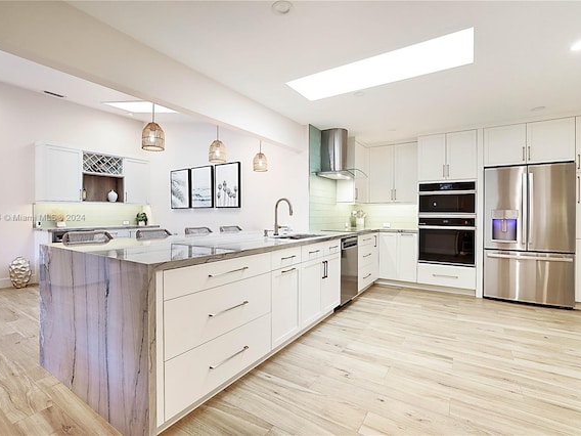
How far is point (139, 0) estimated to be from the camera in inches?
70.5

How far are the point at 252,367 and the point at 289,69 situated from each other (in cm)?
247

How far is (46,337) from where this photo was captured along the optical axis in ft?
6.81

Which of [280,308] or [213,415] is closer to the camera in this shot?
[213,415]

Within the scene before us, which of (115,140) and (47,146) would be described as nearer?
(47,146)

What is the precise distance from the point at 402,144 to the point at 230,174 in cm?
298

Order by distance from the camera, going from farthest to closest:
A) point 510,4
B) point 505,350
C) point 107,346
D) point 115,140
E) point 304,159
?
point 115,140, point 304,159, point 505,350, point 510,4, point 107,346

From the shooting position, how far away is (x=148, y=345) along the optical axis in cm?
138

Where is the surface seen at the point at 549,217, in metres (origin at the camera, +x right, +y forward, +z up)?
(3.22, 3.82, 0.01)

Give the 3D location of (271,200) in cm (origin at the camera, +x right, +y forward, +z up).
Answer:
(-31, 477, 29)

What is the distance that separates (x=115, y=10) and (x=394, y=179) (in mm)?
4394

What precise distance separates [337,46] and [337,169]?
84.7 inches

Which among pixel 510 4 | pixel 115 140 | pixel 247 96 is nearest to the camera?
pixel 510 4

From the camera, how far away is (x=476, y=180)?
4.27 metres

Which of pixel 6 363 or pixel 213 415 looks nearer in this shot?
pixel 213 415

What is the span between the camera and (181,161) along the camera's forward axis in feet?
19.7

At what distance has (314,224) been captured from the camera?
424cm

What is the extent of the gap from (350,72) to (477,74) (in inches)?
44.6

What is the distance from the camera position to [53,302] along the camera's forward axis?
1.99 metres

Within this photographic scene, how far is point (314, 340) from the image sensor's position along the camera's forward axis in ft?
9.07

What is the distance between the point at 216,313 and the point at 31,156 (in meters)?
5.05

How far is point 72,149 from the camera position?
4953 mm

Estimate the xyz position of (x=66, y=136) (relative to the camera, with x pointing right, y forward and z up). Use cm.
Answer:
(-391, 509, 142)
